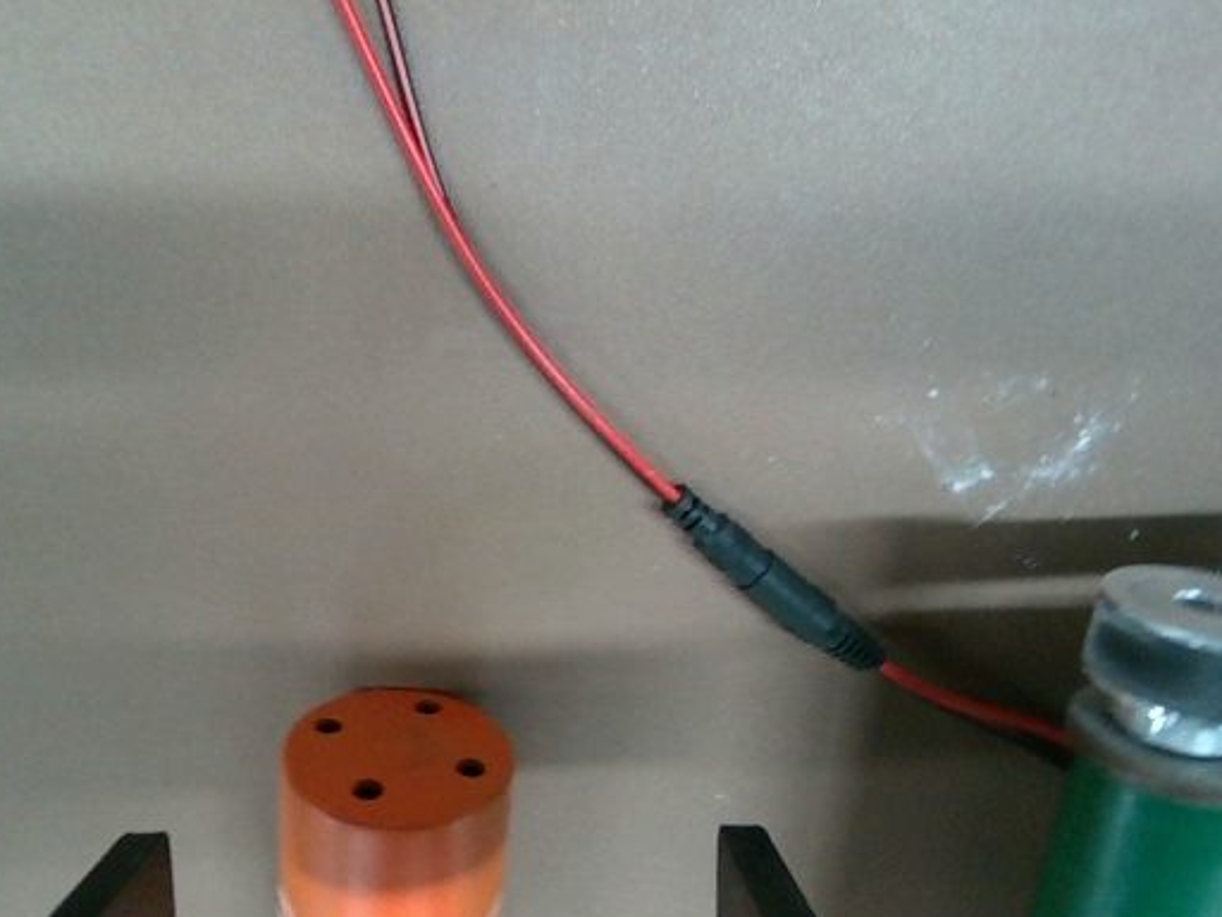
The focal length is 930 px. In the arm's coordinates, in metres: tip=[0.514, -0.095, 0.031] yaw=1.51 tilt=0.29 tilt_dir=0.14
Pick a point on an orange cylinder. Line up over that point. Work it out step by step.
Orange cylinder: at (397, 774)
Where the gripper would land: (450, 850)
Error right in the image ≈ -0.009 m
Error up in the image ≈ 0.007 m
Image right, in the arm's axes = (cos(yaw), sin(yaw)) = (cos(1.51), sin(1.51)) = (0.061, 0.998)
Image up, in the arm's axes = (-sin(yaw), cos(yaw)) = (-0.998, 0.061)
Move = error right * image right + error up * image up = -0.009 * (0.061, 0.998) + 0.007 * (-0.998, 0.061) = (-0.008, -0.009) m
Goal = tip + move = (0.514, -0.095) + (-0.008, -0.009) = (0.506, -0.104) m
Length of the move = sqrt((-0.008)^2 + (-0.009)^2) = 0.012 m
Lined up already (within 0.02 m)? 0.012 < 0.02, so yes
